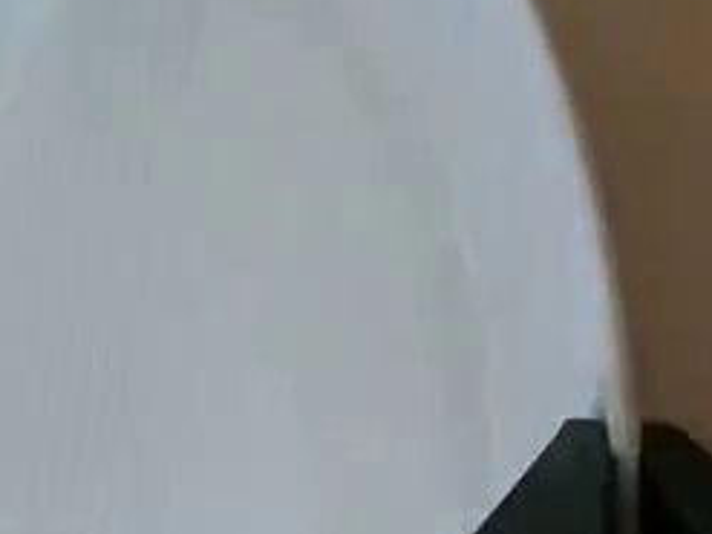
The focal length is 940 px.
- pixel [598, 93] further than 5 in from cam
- Yes
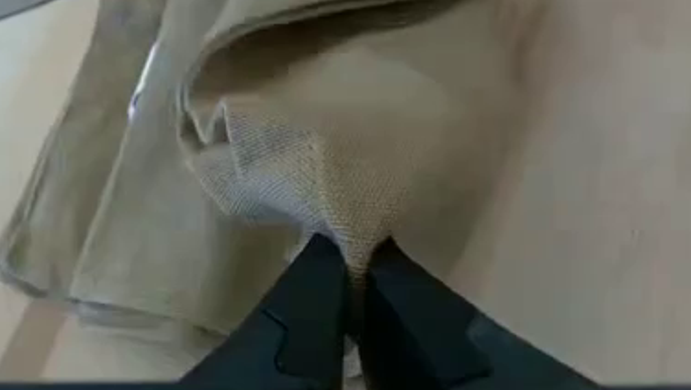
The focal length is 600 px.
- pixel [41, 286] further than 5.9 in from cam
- Yes
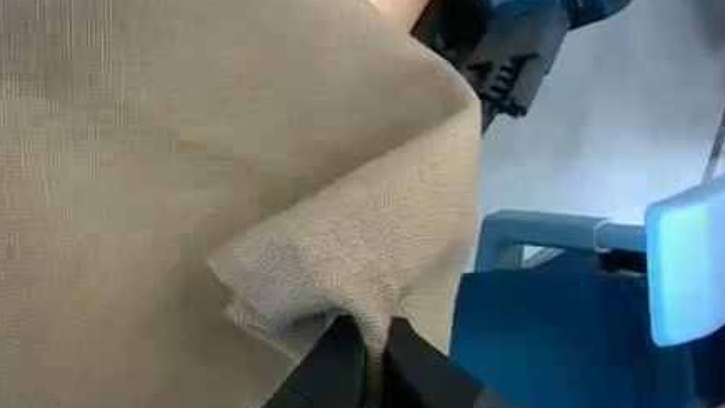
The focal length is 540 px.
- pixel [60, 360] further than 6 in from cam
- No
